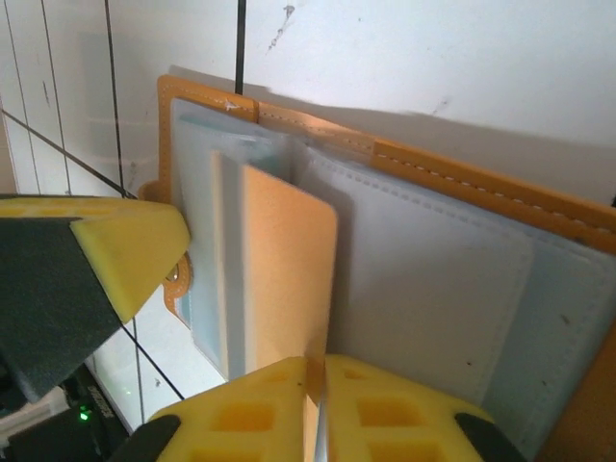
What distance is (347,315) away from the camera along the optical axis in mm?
88

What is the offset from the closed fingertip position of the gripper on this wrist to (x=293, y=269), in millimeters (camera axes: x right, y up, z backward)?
(-6, 26, -1)

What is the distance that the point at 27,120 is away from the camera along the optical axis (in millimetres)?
320

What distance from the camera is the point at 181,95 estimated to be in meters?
0.134

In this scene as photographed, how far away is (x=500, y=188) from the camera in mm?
66

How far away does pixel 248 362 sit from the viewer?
0.123 m

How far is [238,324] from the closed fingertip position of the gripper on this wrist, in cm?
4.0

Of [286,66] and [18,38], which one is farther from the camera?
[18,38]

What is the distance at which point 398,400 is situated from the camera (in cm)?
7.0

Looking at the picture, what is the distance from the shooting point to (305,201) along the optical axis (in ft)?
0.280

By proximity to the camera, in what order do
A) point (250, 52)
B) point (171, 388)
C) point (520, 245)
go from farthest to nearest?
point (171, 388) > point (250, 52) > point (520, 245)

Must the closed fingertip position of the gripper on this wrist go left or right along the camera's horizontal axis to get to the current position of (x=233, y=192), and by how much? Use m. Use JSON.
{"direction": "left", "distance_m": 0.023}

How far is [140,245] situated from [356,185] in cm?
7.8

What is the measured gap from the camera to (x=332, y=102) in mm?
92

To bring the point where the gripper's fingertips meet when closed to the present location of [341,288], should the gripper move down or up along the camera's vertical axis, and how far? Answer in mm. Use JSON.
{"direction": "up", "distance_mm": 22}

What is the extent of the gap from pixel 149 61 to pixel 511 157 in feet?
0.464

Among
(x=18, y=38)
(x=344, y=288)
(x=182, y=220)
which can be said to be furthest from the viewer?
(x=18, y=38)

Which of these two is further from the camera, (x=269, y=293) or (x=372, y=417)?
(x=269, y=293)

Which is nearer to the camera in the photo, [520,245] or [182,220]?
[520,245]

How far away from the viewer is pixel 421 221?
7.1cm

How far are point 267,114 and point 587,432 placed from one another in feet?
0.322

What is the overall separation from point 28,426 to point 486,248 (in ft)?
1.270

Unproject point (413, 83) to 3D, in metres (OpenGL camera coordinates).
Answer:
(0.021, 0.031, -0.077)

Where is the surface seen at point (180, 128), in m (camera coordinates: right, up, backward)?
(-0.043, 0.036, -0.129)

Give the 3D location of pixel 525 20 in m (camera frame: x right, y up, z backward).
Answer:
(0.035, 0.035, -0.061)

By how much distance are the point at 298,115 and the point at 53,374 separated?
4.08 inches

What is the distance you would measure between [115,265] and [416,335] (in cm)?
8.9
